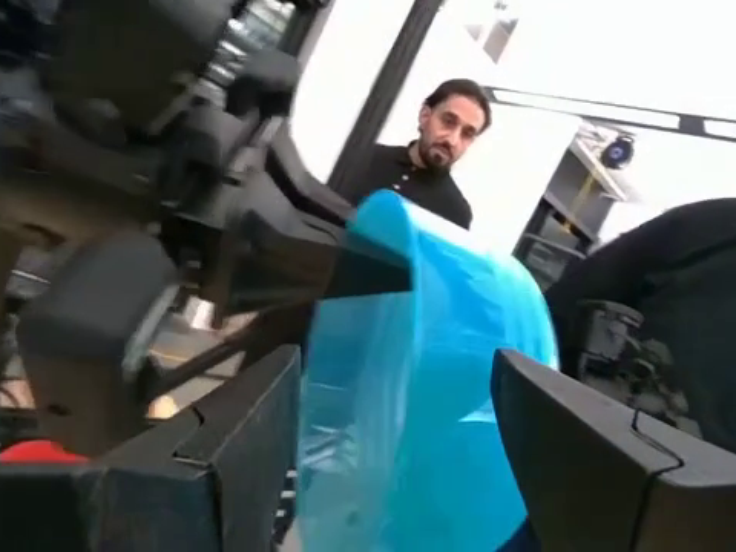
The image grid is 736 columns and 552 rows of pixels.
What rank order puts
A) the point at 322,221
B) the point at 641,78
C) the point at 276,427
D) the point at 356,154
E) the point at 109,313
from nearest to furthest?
the point at 276,427, the point at 109,313, the point at 322,221, the point at 356,154, the point at 641,78

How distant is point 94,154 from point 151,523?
16.4cm

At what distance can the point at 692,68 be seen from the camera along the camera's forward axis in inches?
103.29

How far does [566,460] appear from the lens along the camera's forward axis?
0.252 feet

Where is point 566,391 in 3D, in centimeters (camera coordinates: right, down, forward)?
(3.3, 1.9, 8.3)

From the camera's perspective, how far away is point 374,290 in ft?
0.65

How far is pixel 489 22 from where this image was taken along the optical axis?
3.30m

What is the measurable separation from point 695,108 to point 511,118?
117.7 cm

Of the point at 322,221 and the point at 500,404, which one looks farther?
the point at 322,221

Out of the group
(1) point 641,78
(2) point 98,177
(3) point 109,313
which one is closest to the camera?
(3) point 109,313

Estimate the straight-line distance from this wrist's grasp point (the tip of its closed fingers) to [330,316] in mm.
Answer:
104

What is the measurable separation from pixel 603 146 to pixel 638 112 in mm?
1340

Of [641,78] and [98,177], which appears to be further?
[641,78]

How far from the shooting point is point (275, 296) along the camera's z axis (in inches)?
7.53

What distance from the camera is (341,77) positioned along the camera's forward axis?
328.1 centimetres

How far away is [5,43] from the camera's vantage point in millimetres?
184

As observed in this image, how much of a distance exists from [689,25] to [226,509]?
11.101 ft

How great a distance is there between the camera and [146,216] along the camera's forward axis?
0.572 feet

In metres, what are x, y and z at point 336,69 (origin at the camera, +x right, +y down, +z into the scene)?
(-0.211, -1.355, 3.260)

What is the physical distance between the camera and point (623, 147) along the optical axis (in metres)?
3.94

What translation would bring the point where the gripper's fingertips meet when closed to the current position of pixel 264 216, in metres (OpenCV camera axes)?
(-0.044, -0.042, 0.073)

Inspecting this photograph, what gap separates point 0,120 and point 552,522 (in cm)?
20.4

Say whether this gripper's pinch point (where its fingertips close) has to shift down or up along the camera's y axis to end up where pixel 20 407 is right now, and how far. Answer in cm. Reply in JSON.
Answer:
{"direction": "down", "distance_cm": 15.6}

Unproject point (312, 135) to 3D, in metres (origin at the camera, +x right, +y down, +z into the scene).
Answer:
(-0.382, -0.946, 3.343)

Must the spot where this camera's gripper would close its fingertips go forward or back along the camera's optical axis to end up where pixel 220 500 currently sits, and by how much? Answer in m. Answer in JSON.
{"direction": "back", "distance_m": 0.050}

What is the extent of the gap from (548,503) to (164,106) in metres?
0.16
